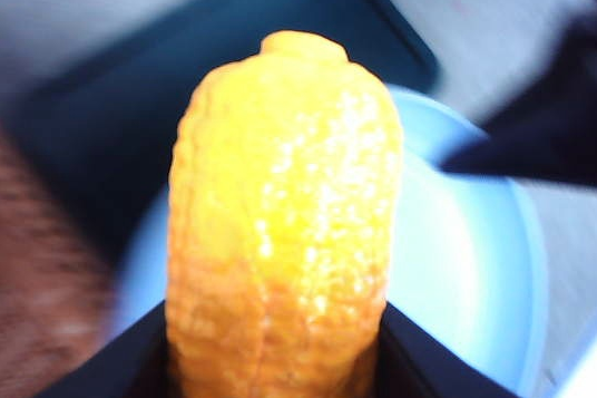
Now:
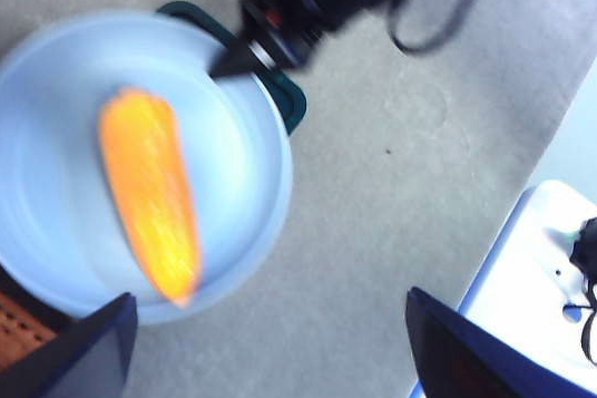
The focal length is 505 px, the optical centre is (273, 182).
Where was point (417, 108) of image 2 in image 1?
hidden
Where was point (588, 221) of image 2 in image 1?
out of view
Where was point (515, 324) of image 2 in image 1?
out of view
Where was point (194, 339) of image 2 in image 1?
hidden
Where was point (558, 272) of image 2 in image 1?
out of view
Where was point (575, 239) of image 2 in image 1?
out of view
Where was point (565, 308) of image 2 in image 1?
out of view
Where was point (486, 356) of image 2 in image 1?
on the gripper
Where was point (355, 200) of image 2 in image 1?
hidden
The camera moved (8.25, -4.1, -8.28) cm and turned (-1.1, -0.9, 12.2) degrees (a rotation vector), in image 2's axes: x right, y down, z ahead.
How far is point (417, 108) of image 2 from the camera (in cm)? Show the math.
Same point in image 1: hidden, so can't triangulate
Depth ≈ 49.8 cm
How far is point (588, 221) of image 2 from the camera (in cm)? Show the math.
Same point in image 1: out of view, so can't triangulate
Depth ≈ 49.0 cm
